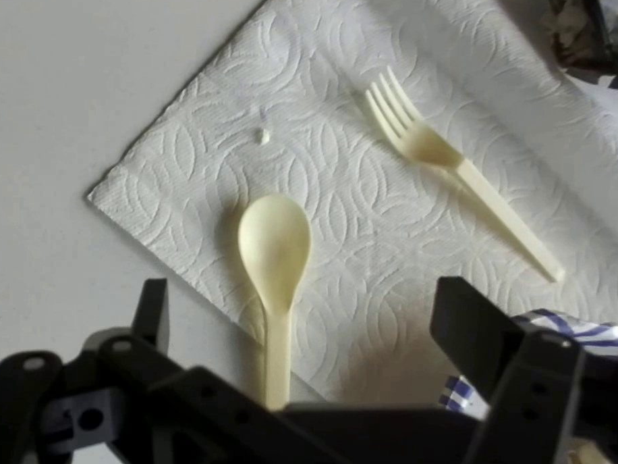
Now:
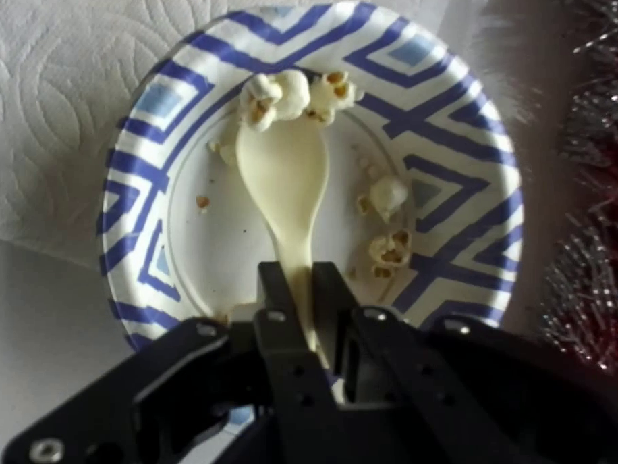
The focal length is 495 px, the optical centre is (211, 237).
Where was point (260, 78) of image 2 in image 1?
hidden
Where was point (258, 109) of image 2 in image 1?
hidden
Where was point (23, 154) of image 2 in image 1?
[358, 345]
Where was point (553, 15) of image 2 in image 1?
out of view
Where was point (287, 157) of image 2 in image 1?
hidden
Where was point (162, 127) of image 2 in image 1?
hidden
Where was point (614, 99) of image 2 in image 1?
out of view
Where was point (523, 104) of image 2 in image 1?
out of view
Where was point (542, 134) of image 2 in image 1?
out of view
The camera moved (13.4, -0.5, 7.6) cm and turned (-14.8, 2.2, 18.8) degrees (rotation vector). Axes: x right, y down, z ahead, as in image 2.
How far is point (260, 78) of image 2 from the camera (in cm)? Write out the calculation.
Same point in image 1: hidden, so can't triangulate
Estimated depth ≈ 16.3 cm
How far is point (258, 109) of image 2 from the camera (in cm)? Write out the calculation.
Same point in image 1: hidden, so can't triangulate
Estimated depth ≈ 16.9 cm
